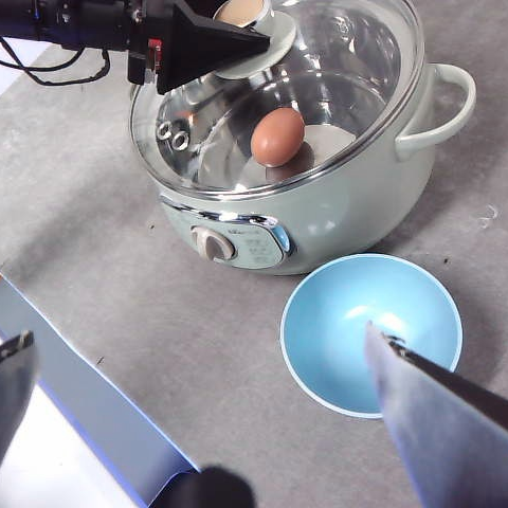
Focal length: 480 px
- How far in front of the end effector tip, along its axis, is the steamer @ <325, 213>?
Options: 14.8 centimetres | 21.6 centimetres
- 21.6 centimetres
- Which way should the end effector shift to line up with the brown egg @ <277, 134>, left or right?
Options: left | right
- right
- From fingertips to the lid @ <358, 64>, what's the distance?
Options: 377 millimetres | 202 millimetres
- 377 millimetres
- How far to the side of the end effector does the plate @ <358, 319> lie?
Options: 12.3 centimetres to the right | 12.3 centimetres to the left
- 12.3 centimetres to the right
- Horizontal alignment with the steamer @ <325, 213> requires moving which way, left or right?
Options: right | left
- right
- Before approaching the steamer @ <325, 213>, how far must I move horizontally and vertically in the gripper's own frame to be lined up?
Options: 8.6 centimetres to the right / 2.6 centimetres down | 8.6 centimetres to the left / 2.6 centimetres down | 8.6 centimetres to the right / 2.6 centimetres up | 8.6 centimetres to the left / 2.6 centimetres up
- 8.6 centimetres to the right / 2.6 centimetres down
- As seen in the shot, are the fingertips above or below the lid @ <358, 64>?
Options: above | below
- below
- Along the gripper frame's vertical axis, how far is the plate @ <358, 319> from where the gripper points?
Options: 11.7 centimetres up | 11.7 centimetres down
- 11.7 centimetres down
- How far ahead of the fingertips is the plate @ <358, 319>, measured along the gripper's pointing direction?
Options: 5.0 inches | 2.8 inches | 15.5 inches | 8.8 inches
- 8.8 inches
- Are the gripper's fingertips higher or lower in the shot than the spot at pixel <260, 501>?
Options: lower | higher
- higher
